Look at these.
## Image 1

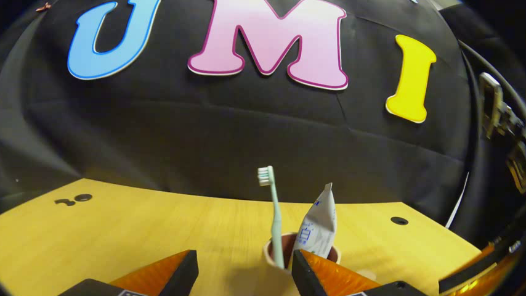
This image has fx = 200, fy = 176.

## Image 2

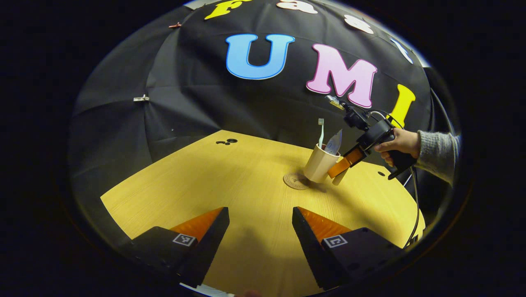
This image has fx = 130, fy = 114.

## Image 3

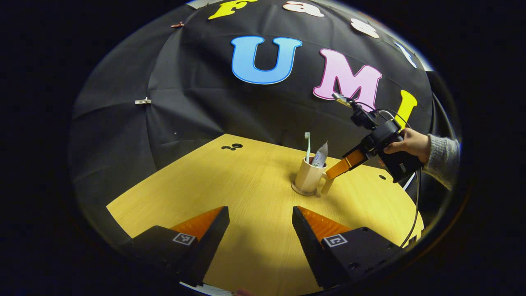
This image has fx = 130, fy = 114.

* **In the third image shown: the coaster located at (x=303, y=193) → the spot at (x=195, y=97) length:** 28in
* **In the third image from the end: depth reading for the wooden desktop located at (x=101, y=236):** 9in
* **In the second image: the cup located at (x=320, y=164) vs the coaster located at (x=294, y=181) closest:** the cup
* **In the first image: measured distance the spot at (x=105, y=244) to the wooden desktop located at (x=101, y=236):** 1in
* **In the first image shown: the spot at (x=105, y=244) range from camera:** 8in
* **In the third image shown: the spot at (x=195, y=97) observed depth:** 23in
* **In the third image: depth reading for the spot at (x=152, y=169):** 20in
